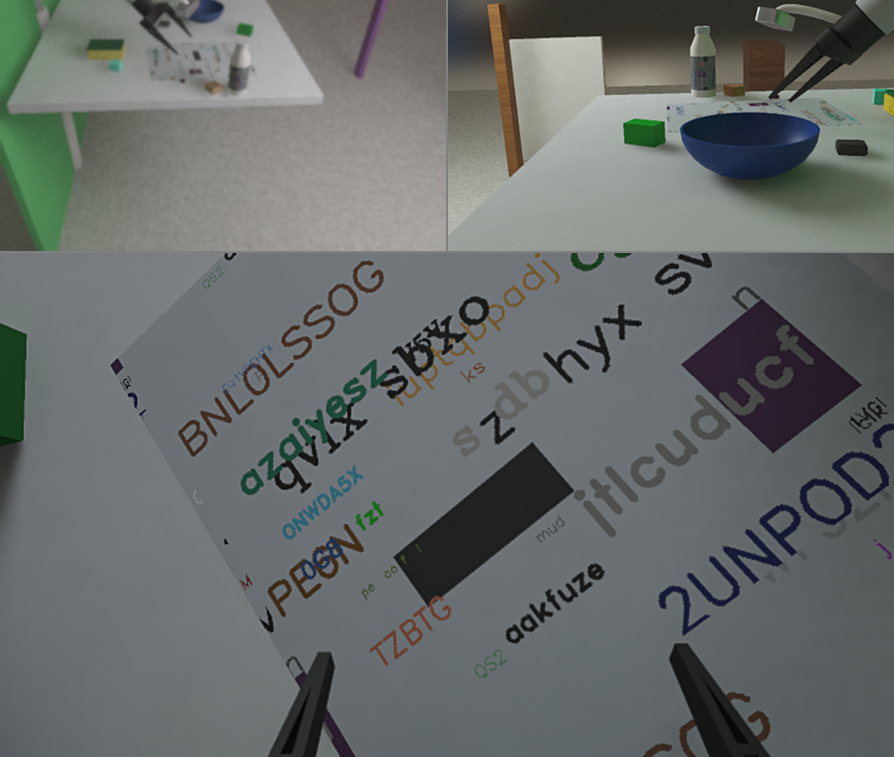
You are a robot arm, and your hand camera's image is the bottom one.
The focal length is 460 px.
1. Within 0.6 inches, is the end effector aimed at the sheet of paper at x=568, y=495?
no
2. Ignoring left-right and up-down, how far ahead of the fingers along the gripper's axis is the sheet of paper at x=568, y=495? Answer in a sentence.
The remaining forward travel before the fingers are even with the sheet of paper at x=568, y=495 is 46 millimetres.
